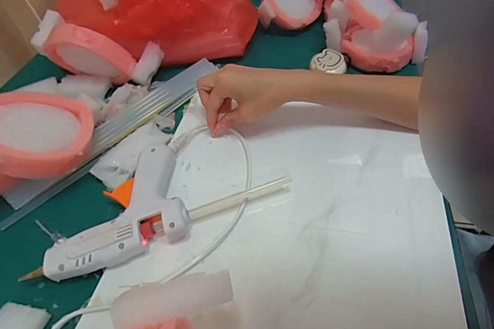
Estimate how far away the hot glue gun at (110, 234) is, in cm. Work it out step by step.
Edge pixels: (163, 144), (31, 278)
Real size ≈ 17.6 cm
Size in pixels = √((163 − 31)² + (278 − 144)²) = 188 px
Focal length ≈ 330 px
Distance from the camera = focal length × real size / size in pixels = 330 × 17.6 / 188 = 30.9 cm
